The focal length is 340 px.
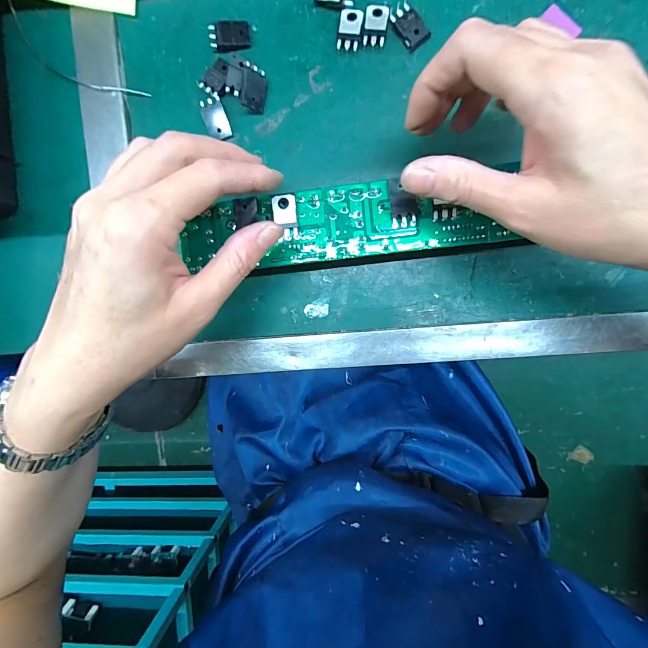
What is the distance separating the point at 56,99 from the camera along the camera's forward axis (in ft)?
0.791

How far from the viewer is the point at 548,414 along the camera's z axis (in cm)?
96.9

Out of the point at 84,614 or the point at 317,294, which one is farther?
the point at 84,614

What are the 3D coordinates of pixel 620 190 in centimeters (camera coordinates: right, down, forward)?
(10.6, -4.8, 12.0)

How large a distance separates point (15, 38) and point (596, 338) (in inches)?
17.73

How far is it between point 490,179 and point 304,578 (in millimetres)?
224

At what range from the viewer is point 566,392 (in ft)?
3.139

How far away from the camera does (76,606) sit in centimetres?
60.2

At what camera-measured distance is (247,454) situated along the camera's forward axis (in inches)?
13.74

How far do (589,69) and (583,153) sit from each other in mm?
28

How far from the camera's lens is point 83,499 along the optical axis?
0.794 feet

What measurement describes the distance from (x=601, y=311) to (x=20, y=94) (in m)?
0.430

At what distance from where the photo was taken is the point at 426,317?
9.13 inches

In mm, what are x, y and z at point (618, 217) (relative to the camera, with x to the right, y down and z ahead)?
(109, -39, 124)

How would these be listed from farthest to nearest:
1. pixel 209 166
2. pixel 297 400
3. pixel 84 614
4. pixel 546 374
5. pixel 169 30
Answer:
pixel 546 374 → pixel 84 614 → pixel 297 400 → pixel 169 30 → pixel 209 166

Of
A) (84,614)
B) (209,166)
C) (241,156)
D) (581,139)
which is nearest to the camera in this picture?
(581,139)

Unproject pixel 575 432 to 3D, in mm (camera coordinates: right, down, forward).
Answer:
(719, 311, 958)

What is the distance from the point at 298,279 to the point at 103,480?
1169 mm

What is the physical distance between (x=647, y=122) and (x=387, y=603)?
22.1cm

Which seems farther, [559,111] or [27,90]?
[27,90]

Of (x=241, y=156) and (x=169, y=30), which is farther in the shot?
(x=169, y=30)

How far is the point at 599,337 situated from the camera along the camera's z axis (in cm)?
21.7

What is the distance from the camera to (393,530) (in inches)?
8.29
